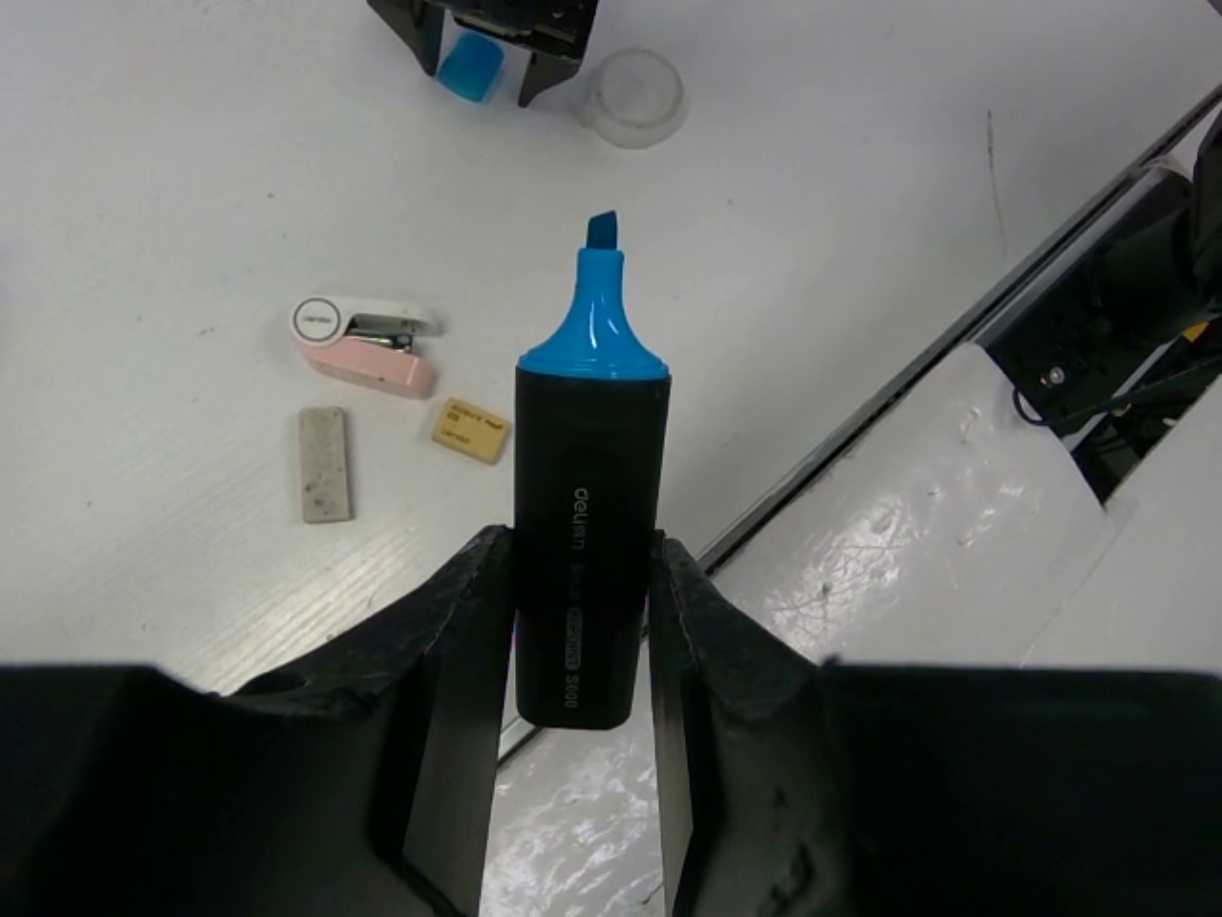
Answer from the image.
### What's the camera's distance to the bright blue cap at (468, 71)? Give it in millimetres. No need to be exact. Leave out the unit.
399

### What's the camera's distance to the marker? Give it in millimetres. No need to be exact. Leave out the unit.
127

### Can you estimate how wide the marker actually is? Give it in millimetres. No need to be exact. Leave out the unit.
26

